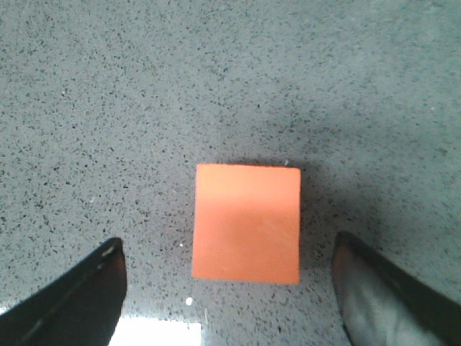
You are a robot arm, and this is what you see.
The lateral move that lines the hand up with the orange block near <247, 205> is 0.7 centimetres right.
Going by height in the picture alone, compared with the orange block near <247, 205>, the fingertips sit lower.
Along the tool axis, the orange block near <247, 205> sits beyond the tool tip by 7.8 centimetres.
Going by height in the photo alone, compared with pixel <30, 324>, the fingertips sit higher.
